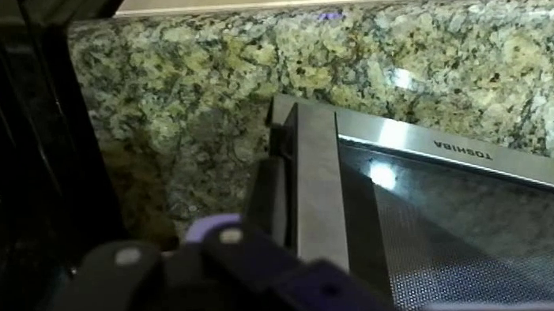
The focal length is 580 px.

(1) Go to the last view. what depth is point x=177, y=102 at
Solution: 47.4 cm
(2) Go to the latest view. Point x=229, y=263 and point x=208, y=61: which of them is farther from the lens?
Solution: point x=208, y=61
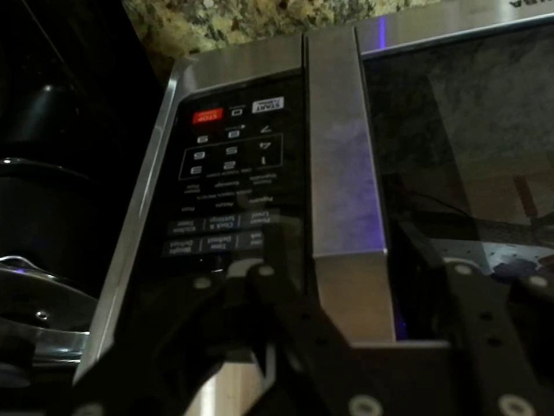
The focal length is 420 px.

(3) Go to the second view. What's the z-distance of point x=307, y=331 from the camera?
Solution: 9.1 cm
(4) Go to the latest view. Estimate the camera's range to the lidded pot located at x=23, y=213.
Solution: 34.1 cm
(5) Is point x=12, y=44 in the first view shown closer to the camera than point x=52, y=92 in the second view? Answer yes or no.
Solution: no
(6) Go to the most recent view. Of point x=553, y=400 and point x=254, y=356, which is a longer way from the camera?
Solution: point x=254, y=356
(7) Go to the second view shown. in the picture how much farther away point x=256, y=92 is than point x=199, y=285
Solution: 15.5 cm
